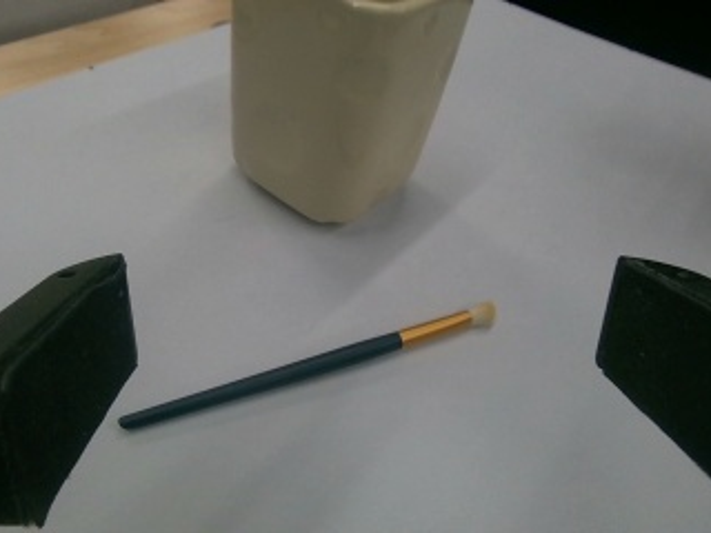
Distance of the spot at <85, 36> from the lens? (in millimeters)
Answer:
Somewhere near 368 mm.
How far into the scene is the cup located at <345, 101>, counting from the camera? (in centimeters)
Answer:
Close to 18.7 cm.
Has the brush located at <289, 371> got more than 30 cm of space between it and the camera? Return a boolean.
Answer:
False
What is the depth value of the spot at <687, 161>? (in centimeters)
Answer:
The depth is 35.4 cm.
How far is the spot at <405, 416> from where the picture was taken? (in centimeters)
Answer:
It's roughly 18.7 cm from the lens.
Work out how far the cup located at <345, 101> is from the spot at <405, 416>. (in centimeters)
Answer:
12.4 cm or so.
